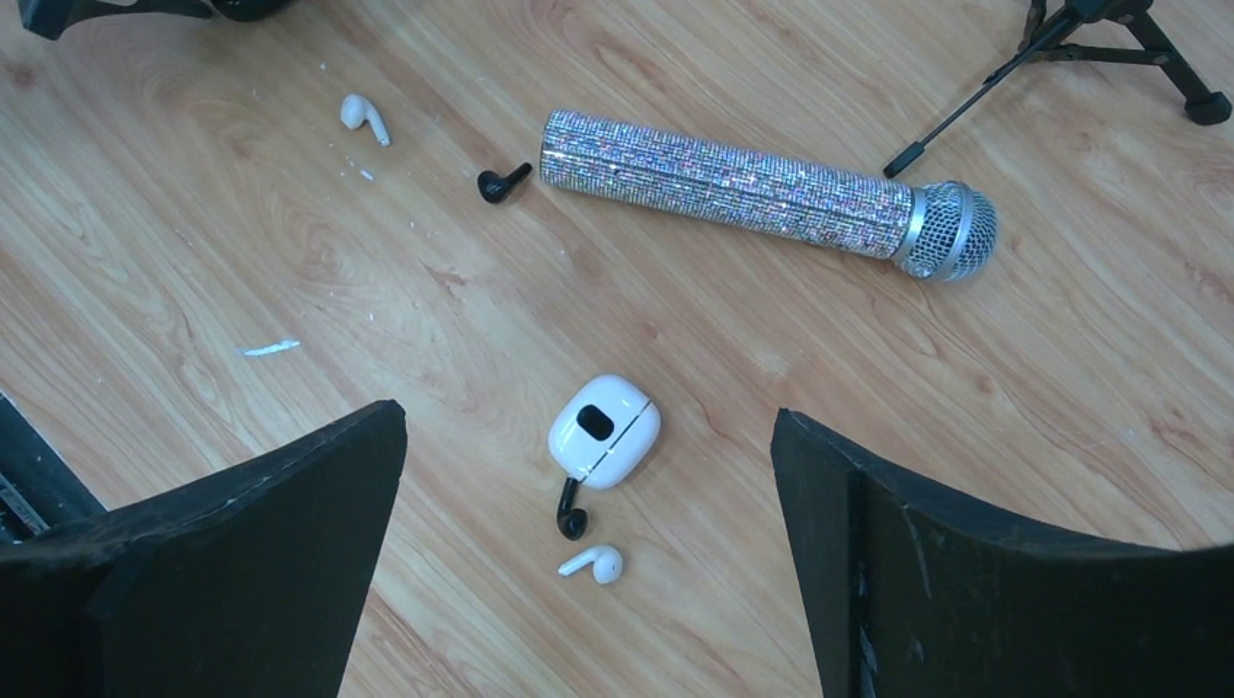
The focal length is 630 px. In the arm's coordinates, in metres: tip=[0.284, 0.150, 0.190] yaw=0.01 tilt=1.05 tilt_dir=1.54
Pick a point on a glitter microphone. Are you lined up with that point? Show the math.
Glitter microphone: pixel (918, 226)
Spot straight below the gripper: (582, 437)
Offset right in the picture ≈ 0.163 m
Offset up in the picture ≈ 0.099 m
Picture right, in the arm's axes = (cos(yaw), sin(yaw)) = (cos(0.01), sin(0.01)) = (1.000, 0.010)
Picture up, in the arm's axes = (-sin(yaw), cos(yaw)) = (-0.010, 1.000)
Move = offset right × picture right + offset up × picture up = 0.163 × (1.000, 0.010) + 0.099 × (-0.010, 1.000) = (0.162, 0.101) m
Goal = tip + move = (0.284, 0.150) + (0.162, 0.101) = (0.446, 0.251) m
Length of the move = √(0.162² + 0.101²) = 0.191 m
Lined up (within 0.02 m)? 0.191 ≥ 0.02, so no
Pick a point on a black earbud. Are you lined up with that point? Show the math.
Black earbud: pixel (572, 516)
Spot straight below the gripper: (582, 437)
Offset right in the picture ≈ -0.005 m
Offset up in the picture ≈ -0.039 m
Picture right, in the arm's axes = (cos(yaw), sin(yaw)) = (cos(0.01), sin(0.01)) = (1.000, 0.010)
Picture up, in the arm's axes = (-sin(yaw), cos(yaw)) = (-0.010, 1.000)
Move = offset right × picture right + offset up × picture up = -0.005 × (1.000, 0.010) + (-0.039) × (-0.010, 1.000) = (-0.005, -0.039) m
Goal = tip + move = (0.284, 0.150) + (-0.005, -0.039) = (0.279, 0.111) m
Length of the move = √((-0.005)² + (-0.039)²) = 0.039 m
Lined up (within 0.02 m)? 0.039 ≥ 0.02, so no
